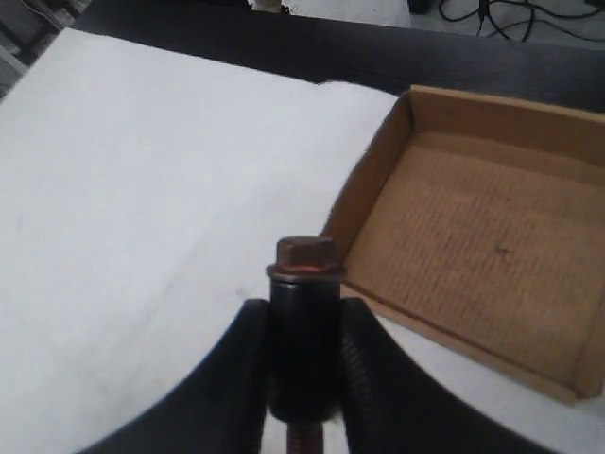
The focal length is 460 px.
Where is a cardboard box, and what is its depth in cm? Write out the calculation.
Position in the image: (465, 224)
Opposite edges: (456, 350), (498, 97)
Span in pixels = √((498 - 456)² + (350 - 97)²) = 256 px
Actual span ≈ 14.9 cm
Distance = focal length × actual span / span in pixels = 460 × 14.9 / 256 = 26.8 cm
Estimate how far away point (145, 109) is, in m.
0.429
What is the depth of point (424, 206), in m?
0.290
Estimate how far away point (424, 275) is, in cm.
27.2
